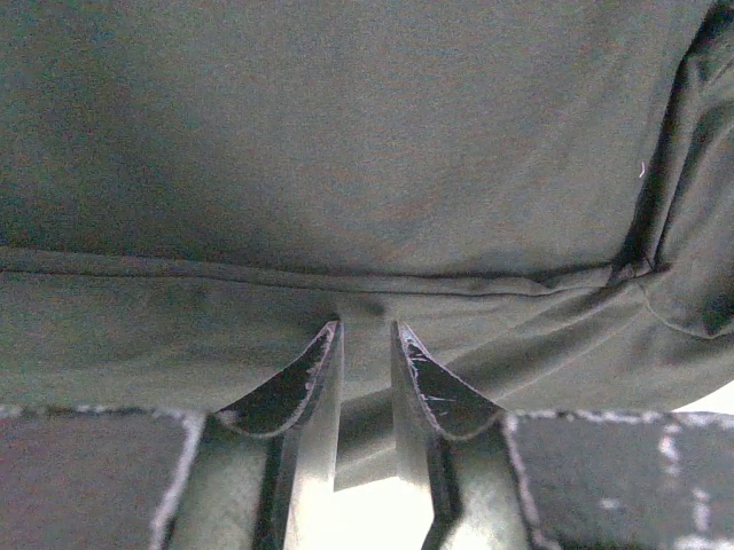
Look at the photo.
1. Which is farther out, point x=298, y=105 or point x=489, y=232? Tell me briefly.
Point x=489, y=232 is the farther one.
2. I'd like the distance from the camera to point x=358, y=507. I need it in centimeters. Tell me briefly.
About 19.6 cm.
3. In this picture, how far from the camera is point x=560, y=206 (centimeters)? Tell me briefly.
Roughly 18.0 cm from the viewpoint.
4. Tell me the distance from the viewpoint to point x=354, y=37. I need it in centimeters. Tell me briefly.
Maybe 12.0 cm.
